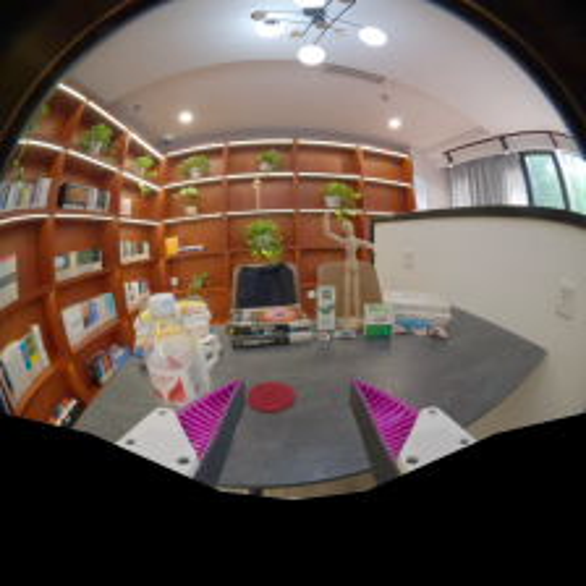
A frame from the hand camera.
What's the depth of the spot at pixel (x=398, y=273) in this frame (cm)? 128.0 centimetres
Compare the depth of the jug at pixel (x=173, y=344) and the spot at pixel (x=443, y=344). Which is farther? the spot at pixel (x=443, y=344)
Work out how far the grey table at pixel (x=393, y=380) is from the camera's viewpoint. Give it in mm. 401 millimetres
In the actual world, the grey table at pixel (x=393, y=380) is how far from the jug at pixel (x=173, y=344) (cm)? 39.5 centimetres
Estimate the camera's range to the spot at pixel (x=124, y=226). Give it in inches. 69.8 inches
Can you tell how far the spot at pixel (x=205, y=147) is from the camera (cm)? 212.0 centimetres
